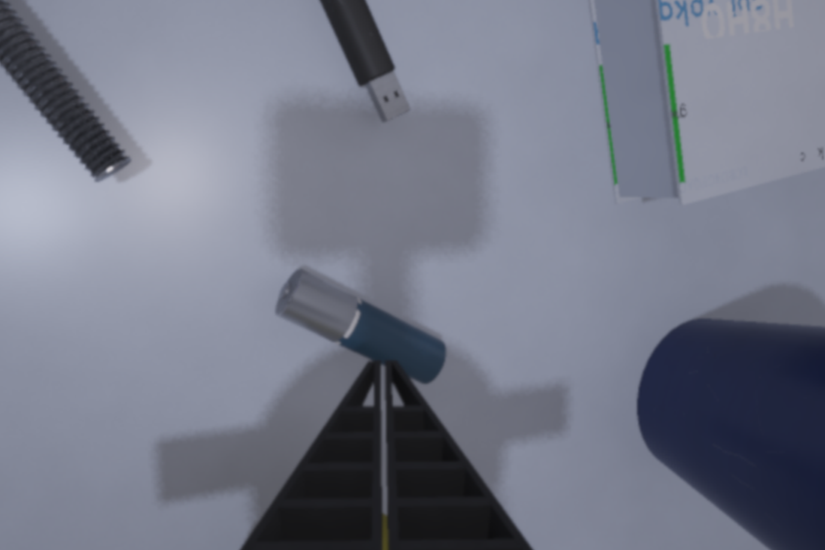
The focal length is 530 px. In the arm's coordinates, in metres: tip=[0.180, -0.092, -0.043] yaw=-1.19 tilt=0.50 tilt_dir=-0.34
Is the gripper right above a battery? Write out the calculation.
Battery: pixel (359, 326)
Going straight down, the gripper lands at: (354, 343)
Gap right in the picture ≈ 0.001 m
Gap up in the picture ≈ 0.005 m
Picture right, in the arm's axes = (cos(yaw), sin(yaw)) = (cos(-1.19), sin(-1.19)) = (0.372, -0.928)
Picture up, in the arm's axes = (-sin(yaw), cos(yaw)) = (0.928, 0.372)
Move = gap right · picture right + gap up · picture up = 0.001 · (0.372, -0.928) + 0.005 · (0.928, 0.372) = (0.005, 0.001) m
New position = tip + move = (0.180, -0.092) + (0.005, 0.001) = (0.185, -0.091) m
Length of the move = √(0.005² + 0.001²) = 0.005 m
Lined up (within 0.02 m)? 0.005 < 0.02, so yes
